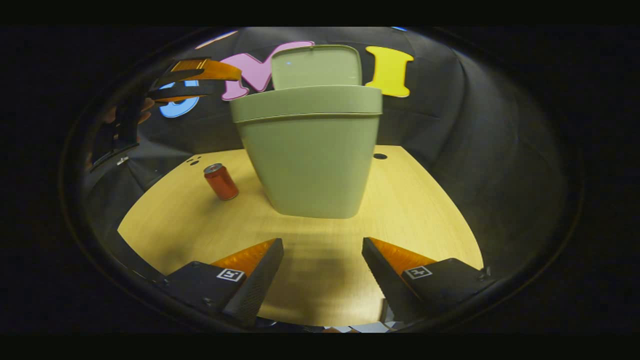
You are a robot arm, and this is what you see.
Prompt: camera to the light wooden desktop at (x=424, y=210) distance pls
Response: 28.7 centimeters

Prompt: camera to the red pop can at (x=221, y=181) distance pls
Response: 30.7 centimeters

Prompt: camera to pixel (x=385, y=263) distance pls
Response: 9.0 centimeters

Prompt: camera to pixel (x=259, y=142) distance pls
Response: 17.8 centimeters

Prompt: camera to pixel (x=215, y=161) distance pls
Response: 57.4 centimeters

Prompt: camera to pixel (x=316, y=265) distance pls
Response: 20.8 centimeters

